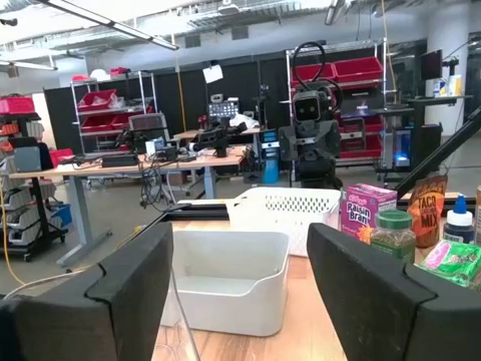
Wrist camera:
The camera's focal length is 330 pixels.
<question>With 200 mm more along my pointing direction, would I still be short of the pink cereal box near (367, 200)?</question>
<answer>yep</answer>
<question>Based on the hand-eye camera, up or down to aim at the green packet?</question>
<answer>down</answer>
<question>so is the green packet left of the tool tip or what</question>
<answer>nope</answer>
<question>Find the depth of the green packet. Give it in millimetres.</question>
<answer>272 mm</answer>
<question>am i left of the pink cereal box</question>
<answer>yep</answer>
